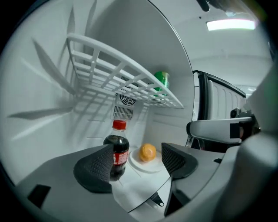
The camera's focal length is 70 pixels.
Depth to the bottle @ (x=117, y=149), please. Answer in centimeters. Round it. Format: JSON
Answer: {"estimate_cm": 12}
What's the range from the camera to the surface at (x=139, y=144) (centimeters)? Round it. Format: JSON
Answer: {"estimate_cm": 34}
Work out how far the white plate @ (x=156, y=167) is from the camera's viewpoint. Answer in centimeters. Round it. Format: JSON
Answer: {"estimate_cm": 20}
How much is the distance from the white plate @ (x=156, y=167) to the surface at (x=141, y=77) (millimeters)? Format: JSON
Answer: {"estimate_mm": 289}
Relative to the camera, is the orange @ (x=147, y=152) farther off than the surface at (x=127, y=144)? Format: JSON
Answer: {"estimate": true}
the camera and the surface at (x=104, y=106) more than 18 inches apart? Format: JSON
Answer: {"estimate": false}
